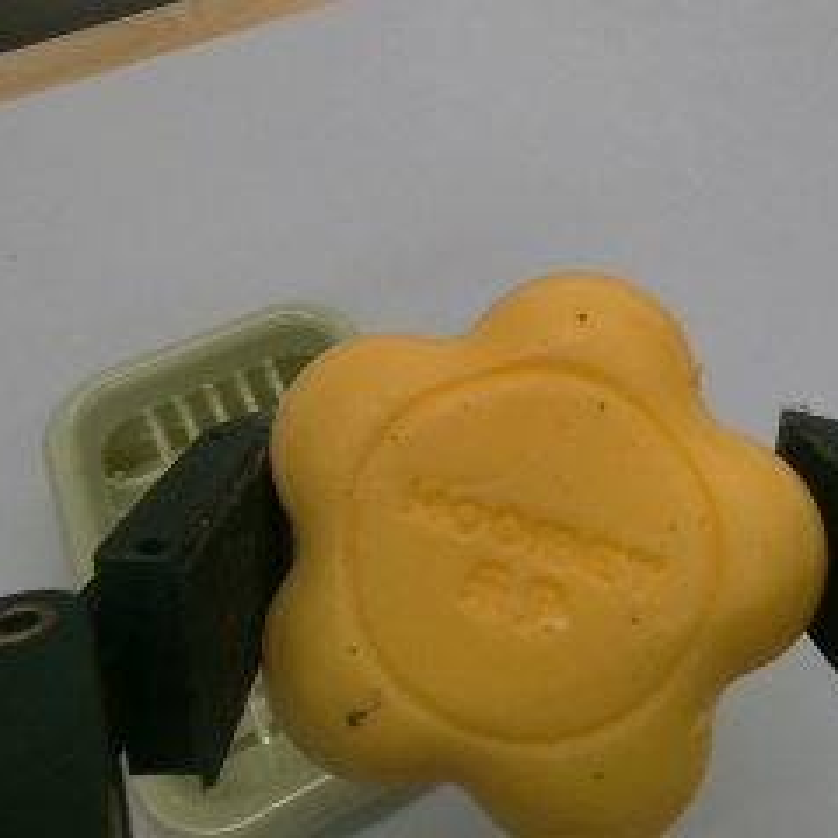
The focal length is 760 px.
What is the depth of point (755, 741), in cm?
17.9
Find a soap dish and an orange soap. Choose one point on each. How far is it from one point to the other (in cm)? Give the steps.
Soap dish: pixel (211, 378), depth ≈ 20.7 cm
Orange soap: pixel (560, 546), depth ≈ 7.1 cm
Offset in the image plane ≈ 7.9 cm
Depth offset = 20.7 - 7.1 = 13.6 cm
Total distance = √(offset in the image plane² + depth offset²) = √(7.9² + 13.6²) = 15.7 cm
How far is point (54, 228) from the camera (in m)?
0.27
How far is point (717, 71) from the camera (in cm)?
30.8
